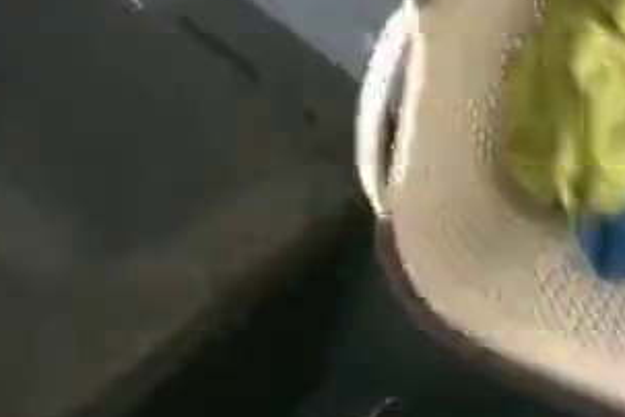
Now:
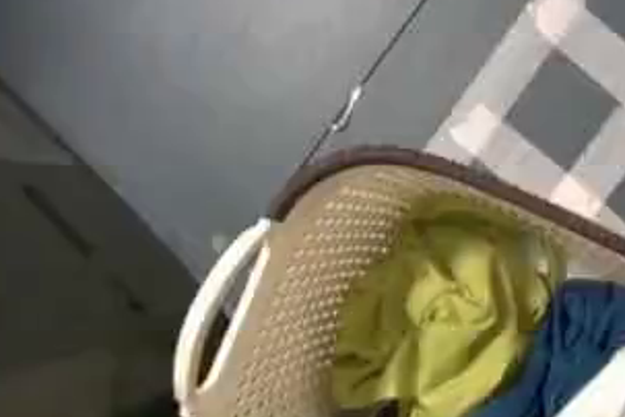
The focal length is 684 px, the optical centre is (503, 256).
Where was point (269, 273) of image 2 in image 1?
[425, 60]
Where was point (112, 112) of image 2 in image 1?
out of view
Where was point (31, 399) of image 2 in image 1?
[249, 217]
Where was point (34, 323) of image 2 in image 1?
[230, 148]
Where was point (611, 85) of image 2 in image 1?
out of view
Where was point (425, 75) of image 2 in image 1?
out of view
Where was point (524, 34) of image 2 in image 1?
out of view
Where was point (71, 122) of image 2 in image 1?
out of view
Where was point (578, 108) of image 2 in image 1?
out of view
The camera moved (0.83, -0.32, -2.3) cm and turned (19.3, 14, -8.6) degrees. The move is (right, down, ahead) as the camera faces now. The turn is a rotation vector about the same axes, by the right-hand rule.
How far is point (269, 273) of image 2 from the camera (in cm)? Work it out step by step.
Match in image 1: (425, 60)
Lens distortion: small
Without the rotation = (425, 60) rotated by (-19.3, -14, 8.6) degrees = (267, 269)
Shift in y = 269 - 273 = -4 px, too small to triangulate
Estimated depth: about 44.5 cm
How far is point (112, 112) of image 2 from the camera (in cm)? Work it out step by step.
Match in image 1: out of view, so can't triangulate
Estimated depth: about 67.0 cm
